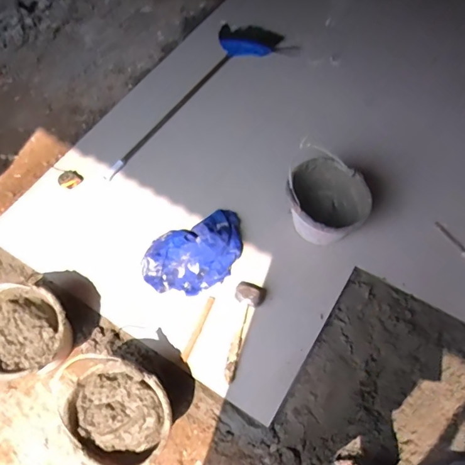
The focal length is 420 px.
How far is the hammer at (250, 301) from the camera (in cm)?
134.9
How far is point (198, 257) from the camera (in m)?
1.44
